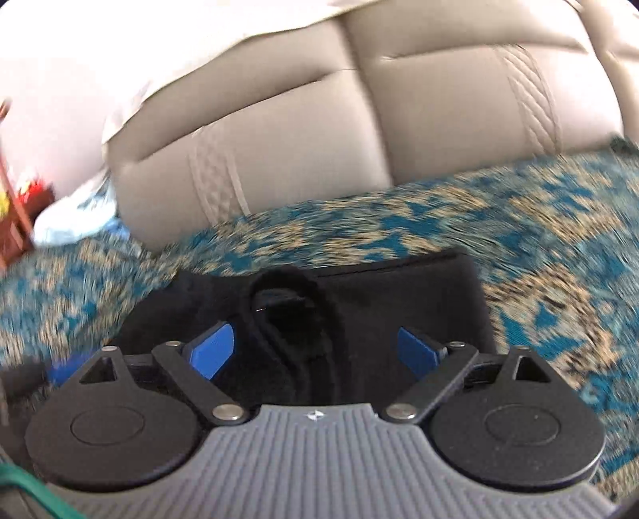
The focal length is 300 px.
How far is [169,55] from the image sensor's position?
1.881ft

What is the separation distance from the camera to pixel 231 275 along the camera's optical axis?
365 mm

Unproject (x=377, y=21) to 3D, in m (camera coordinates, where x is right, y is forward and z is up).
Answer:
(0.122, 0.467, 0.489)

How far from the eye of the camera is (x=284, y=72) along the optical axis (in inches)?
20.99

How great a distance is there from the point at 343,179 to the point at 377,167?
0.069 m

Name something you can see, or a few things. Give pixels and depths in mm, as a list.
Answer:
- padded beige headboard (360,120): 523 mm
- blue-and-tan patterned bed cover (519,224): 261 mm
- black fabric pants (399,300): 229 mm

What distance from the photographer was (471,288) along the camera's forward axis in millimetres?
206

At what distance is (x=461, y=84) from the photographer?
448 millimetres

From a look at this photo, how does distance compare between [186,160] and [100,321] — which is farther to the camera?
[186,160]

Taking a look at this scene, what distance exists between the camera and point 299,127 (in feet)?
1.753

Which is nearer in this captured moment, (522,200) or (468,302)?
(468,302)

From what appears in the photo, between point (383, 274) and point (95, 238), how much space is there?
72.3 cm

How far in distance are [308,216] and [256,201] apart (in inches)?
5.90

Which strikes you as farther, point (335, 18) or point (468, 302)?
point (335, 18)

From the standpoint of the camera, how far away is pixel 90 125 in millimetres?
824

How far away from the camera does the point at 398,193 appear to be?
1.475 ft

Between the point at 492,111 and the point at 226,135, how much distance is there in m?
0.531

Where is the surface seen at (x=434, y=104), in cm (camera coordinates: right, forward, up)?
(21.6, 47.5, 28.4)
